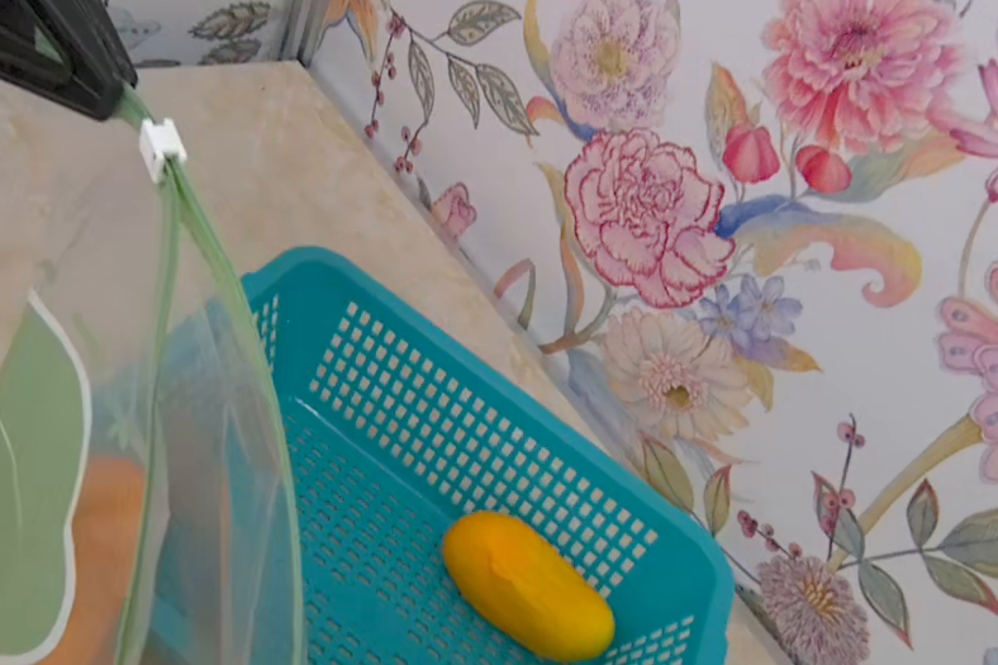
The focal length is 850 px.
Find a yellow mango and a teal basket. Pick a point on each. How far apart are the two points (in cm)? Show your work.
Yellow mango: pixel (516, 578), depth: about 53.2 cm
Teal basket: pixel (414, 435), depth: about 59.0 cm
Difference across the image: about 10.1 cm
Depth difference = 59.0 - 53.2 = 5.8 cm
Total distance = sqrt(difference across the image^2 + depth difference^2) = sqrt(10.1^2 + 5.8^2) = 11.6 cm
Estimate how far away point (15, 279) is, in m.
0.59
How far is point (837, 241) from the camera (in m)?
0.57
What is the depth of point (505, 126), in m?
0.76
